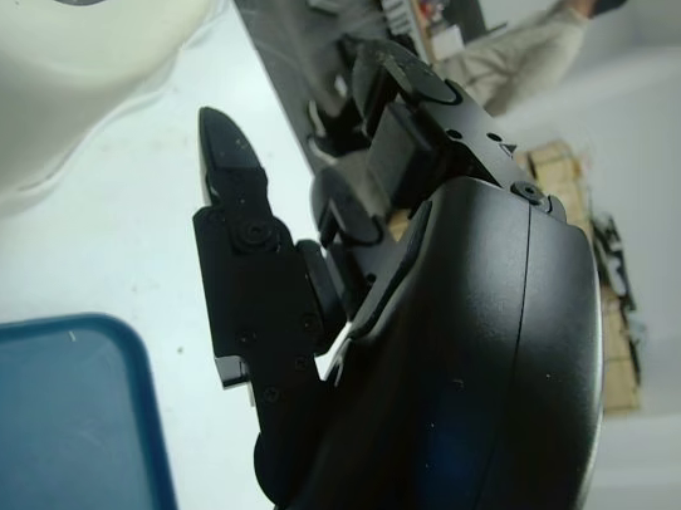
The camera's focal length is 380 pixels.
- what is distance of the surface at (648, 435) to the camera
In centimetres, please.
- 321 cm
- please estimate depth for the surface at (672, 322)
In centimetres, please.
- 309 cm
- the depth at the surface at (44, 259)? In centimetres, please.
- 22 cm
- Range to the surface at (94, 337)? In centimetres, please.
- 23 cm
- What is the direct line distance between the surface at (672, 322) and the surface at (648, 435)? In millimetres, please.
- 1013 mm
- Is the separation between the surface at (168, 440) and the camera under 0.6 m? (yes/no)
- Yes
